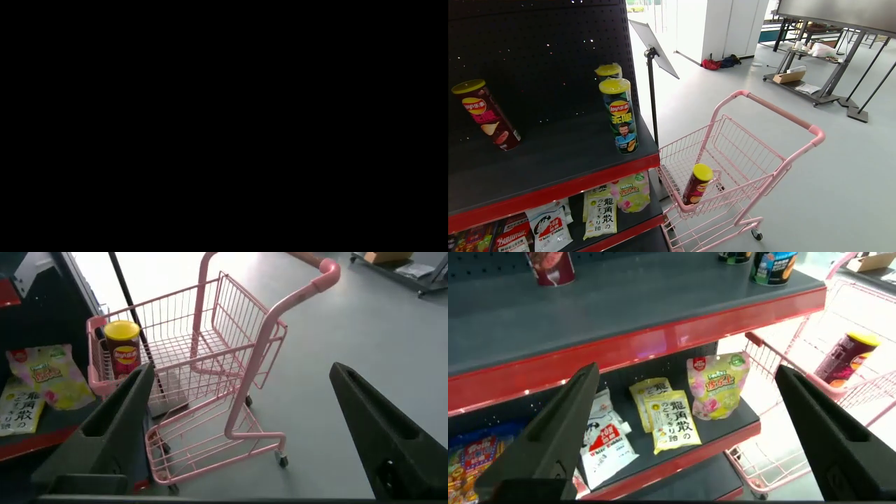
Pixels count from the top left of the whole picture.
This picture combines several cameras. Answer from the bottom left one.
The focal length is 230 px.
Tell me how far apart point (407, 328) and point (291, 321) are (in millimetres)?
947

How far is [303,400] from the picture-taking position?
1.401 metres

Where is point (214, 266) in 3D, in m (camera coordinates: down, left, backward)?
(-1.429, 0.123, -2.933)

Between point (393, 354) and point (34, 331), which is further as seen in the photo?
point (393, 354)

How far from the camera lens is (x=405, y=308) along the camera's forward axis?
2.100 meters

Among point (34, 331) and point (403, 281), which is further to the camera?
point (403, 281)

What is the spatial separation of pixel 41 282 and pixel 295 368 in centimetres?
138.6

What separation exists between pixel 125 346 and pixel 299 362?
1365 mm

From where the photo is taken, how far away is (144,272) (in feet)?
9.051

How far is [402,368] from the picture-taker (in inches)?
62.47

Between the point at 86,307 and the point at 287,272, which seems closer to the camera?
the point at 86,307

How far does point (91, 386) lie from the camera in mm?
493

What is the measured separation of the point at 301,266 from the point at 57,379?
3014 mm

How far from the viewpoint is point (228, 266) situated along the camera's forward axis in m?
2.927

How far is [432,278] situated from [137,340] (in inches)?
116.23

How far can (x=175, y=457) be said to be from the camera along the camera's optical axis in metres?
1.087

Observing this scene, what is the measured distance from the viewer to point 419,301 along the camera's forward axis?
2.179 m

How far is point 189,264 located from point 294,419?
2.498 metres

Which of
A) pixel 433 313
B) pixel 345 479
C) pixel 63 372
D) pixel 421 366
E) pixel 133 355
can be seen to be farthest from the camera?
pixel 433 313

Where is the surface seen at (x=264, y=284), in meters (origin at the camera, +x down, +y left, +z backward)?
(-1.063, -0.464, -2.570)

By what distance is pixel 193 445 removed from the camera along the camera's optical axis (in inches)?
44.80

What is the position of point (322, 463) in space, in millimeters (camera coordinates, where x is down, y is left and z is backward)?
(417, -489, -1139)

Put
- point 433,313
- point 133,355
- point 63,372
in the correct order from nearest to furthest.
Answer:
point 133,355, point 63,372, point 433,313
